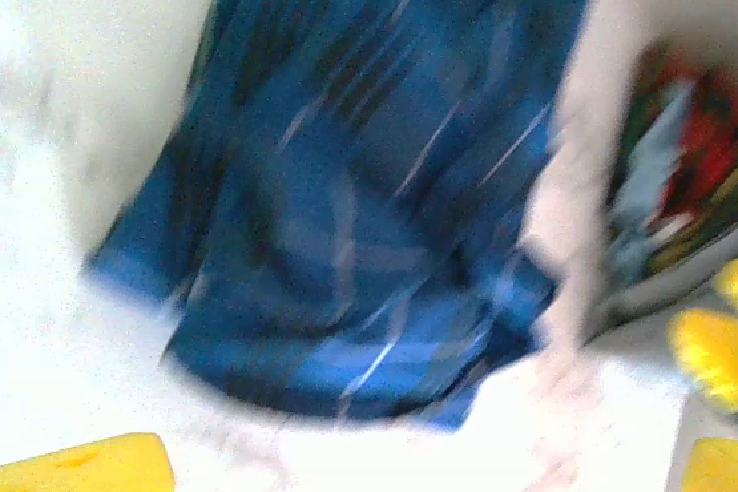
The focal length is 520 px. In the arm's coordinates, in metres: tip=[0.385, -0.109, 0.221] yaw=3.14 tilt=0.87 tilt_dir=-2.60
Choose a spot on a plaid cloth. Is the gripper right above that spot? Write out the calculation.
Plaid cloth: at (330, 205)
Where the gripper would land: (118, 330)
Offset right in the picture ≈ 0.068 m
Offset up in the picture ≈ 0.057 m
Picture right, in the arm's axes = (cos(yaw), sin(yaw)) = (cos(3.14), sin(3.14)) = (-1.000, 0.002)
Picture up, in the arm's axes = (-sin(yaw), cos(yaw)) = (-0.002, -1.000)
Move = offset right · picture right + offset up · picture up = 0.068 · (-1.000, 0.002) + 0.057 · (-0.002, -1.000) = (-0.068, -0.057) m
Goal = tip + move = (0.385, -0.109) + (-0.068, -0.057) = (0.317, -0.166) m
Length of the move = √((-0.068)² + (-0.057)²) = 0.089 m
Lined up (within 0.02 m)? 0.089 ≥ 0.02, so no
